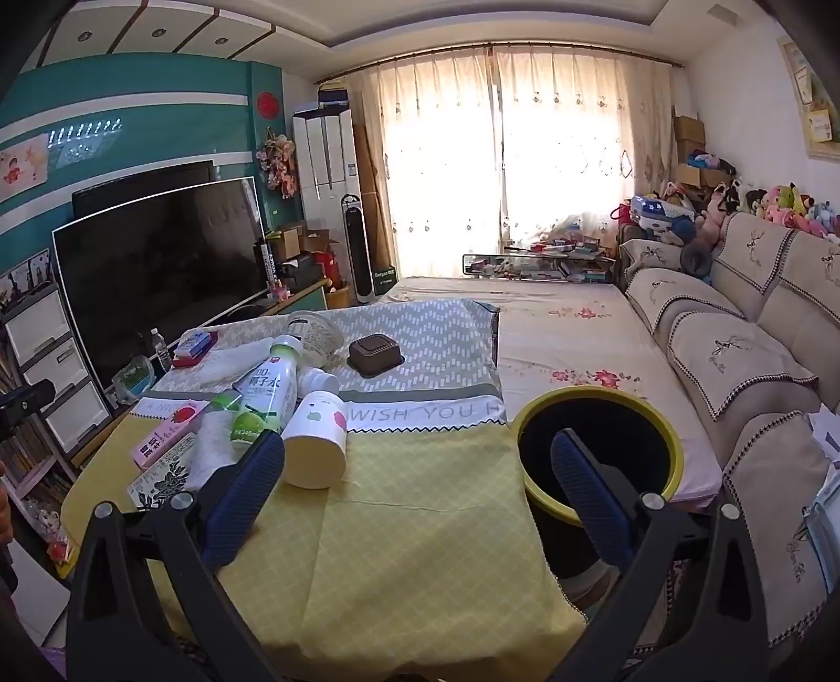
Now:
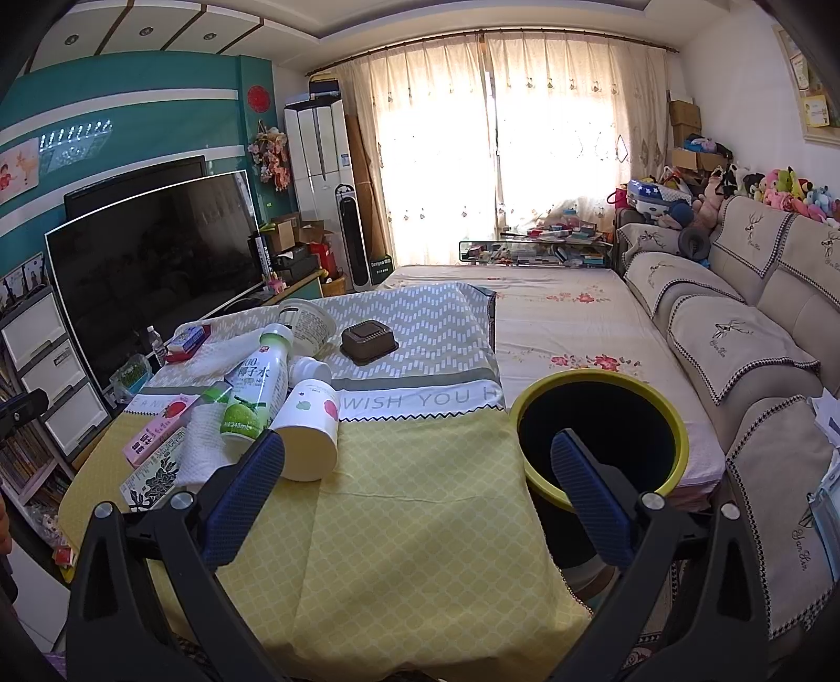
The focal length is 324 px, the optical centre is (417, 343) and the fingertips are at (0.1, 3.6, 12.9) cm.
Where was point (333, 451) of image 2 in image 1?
[342, 461]
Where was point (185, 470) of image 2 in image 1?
[195, 475]
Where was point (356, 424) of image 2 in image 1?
[363, 435]
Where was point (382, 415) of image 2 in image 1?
[389, 427]
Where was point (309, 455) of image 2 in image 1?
[318, 463]
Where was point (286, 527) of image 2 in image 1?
[295, 532]
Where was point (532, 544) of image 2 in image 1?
[531, 552]
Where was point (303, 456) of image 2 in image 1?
[312, 464]
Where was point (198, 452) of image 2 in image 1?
[208, 458]
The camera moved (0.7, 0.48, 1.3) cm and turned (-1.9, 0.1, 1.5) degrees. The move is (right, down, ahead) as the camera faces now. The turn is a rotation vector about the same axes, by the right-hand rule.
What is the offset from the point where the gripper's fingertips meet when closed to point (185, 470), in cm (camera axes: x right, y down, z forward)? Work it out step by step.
Match in image 1: (195, 475)
Lens distortion: too large to triangulate
Depth ~ 21.5 cm
Right of the camera ~ -20.6 cm
Down from the camera ~ 11.3 cm
From the fingertips = (right, down, depth) - fingertips = (-20.6, 11.3, 21.5) - (0.1, 3.6, 12.9) = (-20.7, 7.7, 8.6) cm
Between the fingers? no
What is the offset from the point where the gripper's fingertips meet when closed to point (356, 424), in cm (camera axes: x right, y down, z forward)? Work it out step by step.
Match in image 1: (363, 435)
Lens distortion: small
With the camera's turn undone = (363, 435) rotated by (1.9, -0.1, -1.5) degrees = (365, 425)
Shift in x = 365 - 356 = 9 px, too small to triangulate
Depth ~ 32.3 cm
Right of the camera ~ -6.2 cm
Down from the camera ~ 8.4 cm
From the fingertips = (right, down, depth) - fingertips = (-6.2, 8.4, 32.3) - (0.1, 3.6, 12.9) = (-6.3, 4.8, 19.4) cm
Between the fingers? no
